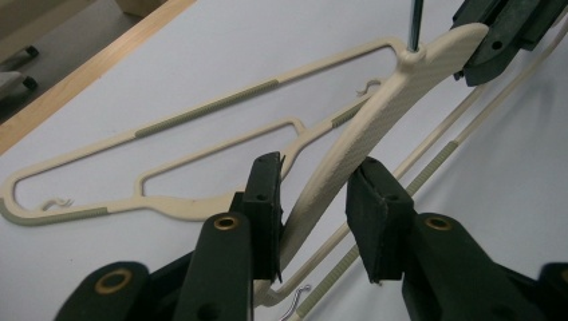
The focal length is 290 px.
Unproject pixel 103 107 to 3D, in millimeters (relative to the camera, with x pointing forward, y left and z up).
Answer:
(323, 202, 59)

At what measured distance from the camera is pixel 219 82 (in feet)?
1.032

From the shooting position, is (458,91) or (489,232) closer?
(489,232)

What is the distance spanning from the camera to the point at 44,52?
1667 mm

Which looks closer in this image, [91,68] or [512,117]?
[512,117]

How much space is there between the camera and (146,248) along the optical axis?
0.720ft

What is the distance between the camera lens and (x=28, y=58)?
165.5 centimetres

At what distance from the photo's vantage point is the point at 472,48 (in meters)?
0.109

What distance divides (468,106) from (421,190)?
9.3cm

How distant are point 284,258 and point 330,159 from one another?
0.116 ft

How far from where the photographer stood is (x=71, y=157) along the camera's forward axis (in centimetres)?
28.4

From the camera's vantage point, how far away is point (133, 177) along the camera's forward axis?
0.260m

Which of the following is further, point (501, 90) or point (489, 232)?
point (501, 90)

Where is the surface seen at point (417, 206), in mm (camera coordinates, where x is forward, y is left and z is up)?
(202, -93, -32)

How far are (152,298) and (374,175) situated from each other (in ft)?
0.214

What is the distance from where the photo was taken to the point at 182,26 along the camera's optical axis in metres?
0.393

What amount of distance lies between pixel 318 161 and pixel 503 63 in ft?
0.470
